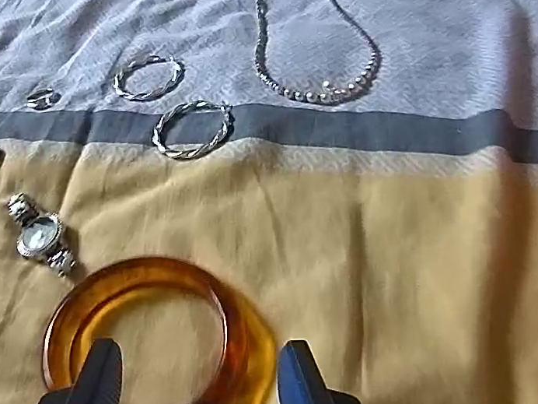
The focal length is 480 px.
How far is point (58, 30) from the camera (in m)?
0.32
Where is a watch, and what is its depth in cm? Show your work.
Pixel: (40, 241)
Edge pixels: (25, 258), (54, 214)
Size in pixels = sqrt((54 - 25)^2 + (258 - 214)^2) = 53 px
Physical size: about 2.4 cm
Distance = focal length * physical size / size in pixels = 480 * 2.4 / 53 = 21.7 cm
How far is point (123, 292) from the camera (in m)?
0.18
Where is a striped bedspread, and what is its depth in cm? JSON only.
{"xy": [462, 230], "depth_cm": 16.6}
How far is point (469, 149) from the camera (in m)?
0.19
